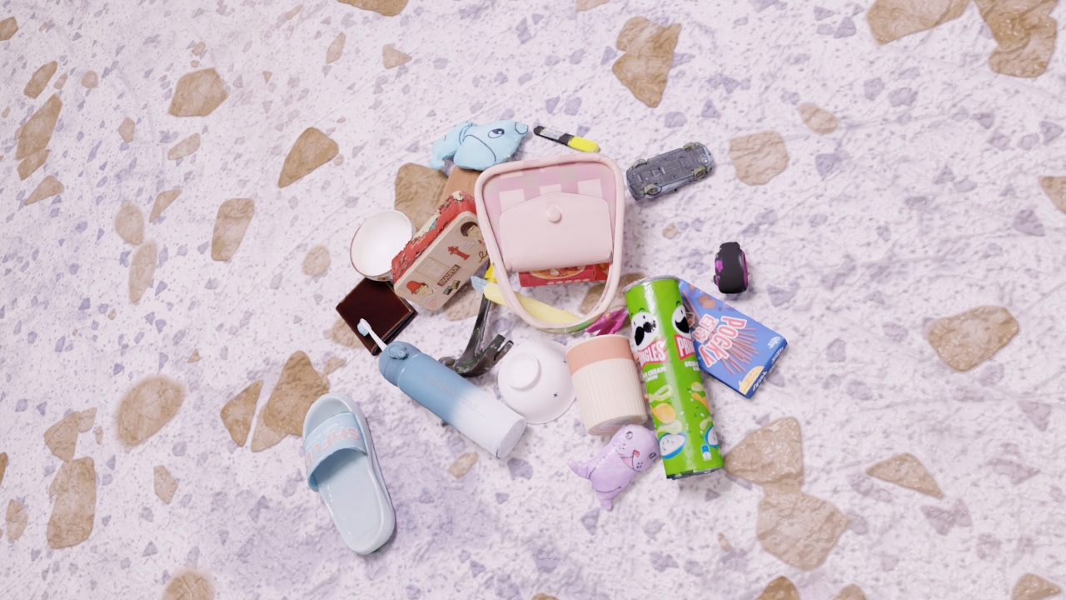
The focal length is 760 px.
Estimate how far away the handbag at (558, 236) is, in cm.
98.8
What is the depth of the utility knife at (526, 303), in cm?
103.1
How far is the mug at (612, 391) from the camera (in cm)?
95.9
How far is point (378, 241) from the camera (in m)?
1.161
